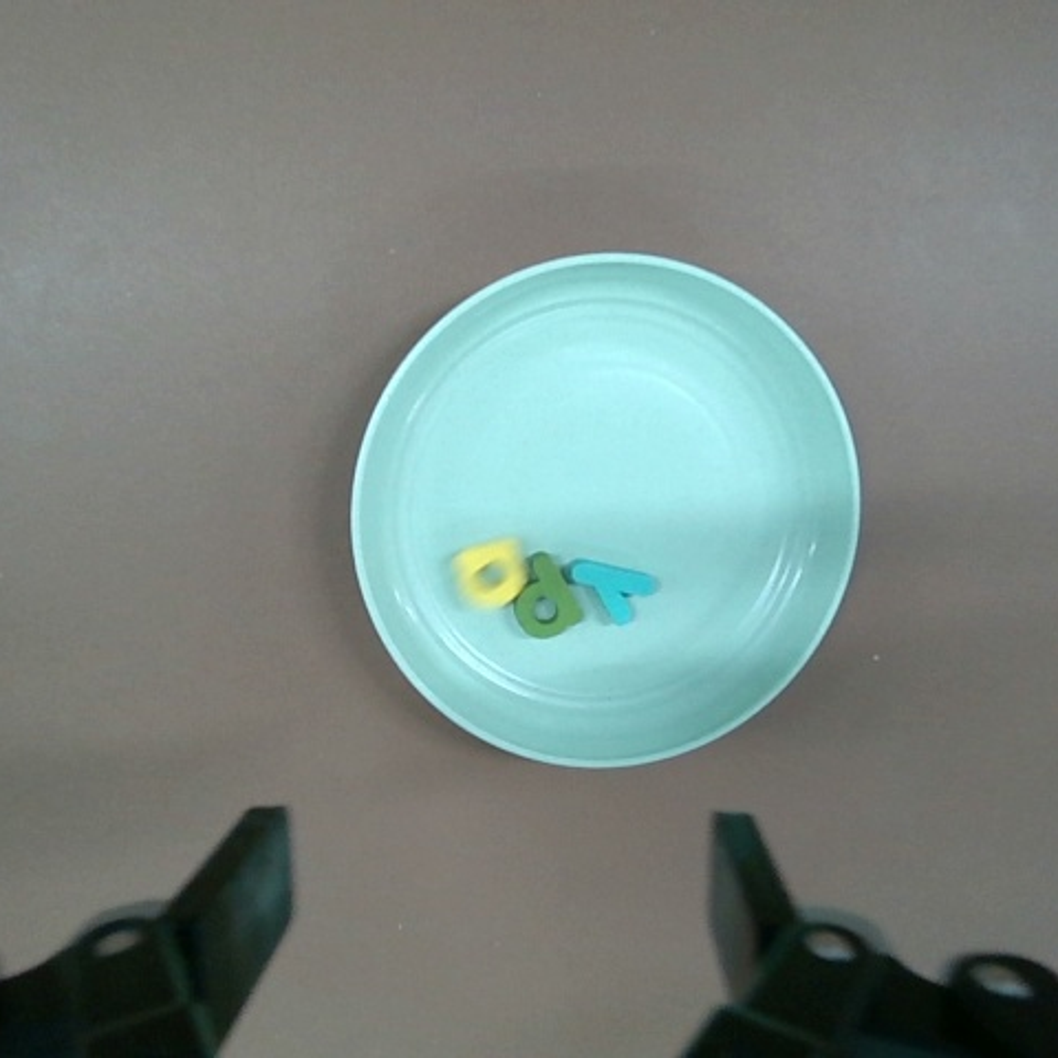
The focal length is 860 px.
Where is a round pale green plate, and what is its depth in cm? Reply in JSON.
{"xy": [735, 353], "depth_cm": 33.3}
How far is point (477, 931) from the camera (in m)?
0.374
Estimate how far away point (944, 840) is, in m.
0.399
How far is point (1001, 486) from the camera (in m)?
0.374
